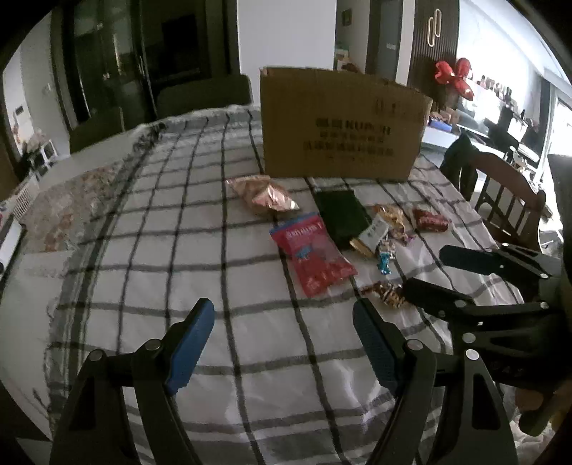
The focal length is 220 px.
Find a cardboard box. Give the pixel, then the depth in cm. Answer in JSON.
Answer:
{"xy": [340, 121], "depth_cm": 23.8}

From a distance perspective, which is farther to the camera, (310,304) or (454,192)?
(454,192)

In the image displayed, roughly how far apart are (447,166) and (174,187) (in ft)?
1.975

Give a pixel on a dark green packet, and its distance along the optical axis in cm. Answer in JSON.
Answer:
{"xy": [343, 214], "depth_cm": 25.1}

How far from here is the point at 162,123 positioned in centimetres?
54.2

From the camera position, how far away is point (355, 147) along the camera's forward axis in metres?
0.268

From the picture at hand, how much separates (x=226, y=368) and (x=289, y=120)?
0.270m

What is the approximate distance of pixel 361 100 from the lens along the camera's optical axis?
21.3 cm

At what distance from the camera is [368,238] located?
0.690 feet

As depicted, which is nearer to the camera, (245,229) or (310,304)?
(310,304)

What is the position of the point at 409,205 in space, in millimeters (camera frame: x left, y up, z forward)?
(-179, 54, 272)

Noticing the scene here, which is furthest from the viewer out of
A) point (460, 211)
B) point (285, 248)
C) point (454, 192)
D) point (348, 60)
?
point (348, 60)

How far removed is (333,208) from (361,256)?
0.230ft

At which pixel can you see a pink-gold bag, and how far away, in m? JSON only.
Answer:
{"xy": [262, 195], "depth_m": 0.233}

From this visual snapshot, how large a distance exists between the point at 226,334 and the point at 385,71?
132.03 inches

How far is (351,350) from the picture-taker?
6.24 inches

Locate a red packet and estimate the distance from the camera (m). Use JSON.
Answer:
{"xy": [312, 258], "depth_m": 0.197}

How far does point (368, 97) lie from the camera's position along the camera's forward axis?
0.209 meters

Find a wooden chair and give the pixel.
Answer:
(507, 204)

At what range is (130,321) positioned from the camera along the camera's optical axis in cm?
16.9

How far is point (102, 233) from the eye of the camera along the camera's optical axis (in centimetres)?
24.7

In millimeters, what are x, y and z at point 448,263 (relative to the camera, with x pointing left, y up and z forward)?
(-143, -17, 151)

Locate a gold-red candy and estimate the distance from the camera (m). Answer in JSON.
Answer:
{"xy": [387, 293], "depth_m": 0.180}
